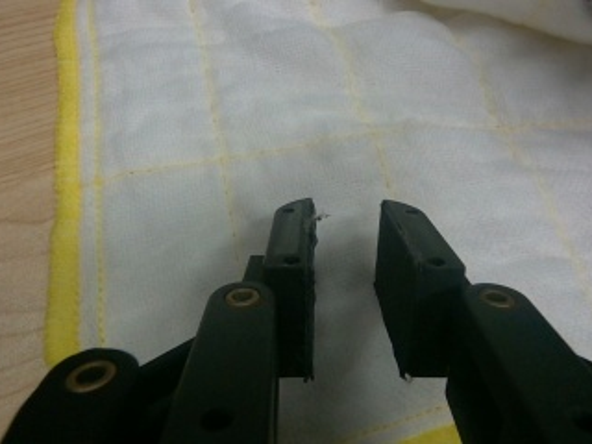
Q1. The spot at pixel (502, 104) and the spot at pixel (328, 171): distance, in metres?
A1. 0.069

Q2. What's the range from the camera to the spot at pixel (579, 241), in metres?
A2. 0.120

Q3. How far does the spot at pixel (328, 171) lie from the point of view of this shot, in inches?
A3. 4.9

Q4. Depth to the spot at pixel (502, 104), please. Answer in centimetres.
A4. 13.9

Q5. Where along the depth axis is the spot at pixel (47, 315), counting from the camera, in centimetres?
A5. 10.4

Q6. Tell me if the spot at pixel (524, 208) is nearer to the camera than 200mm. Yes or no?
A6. Yes

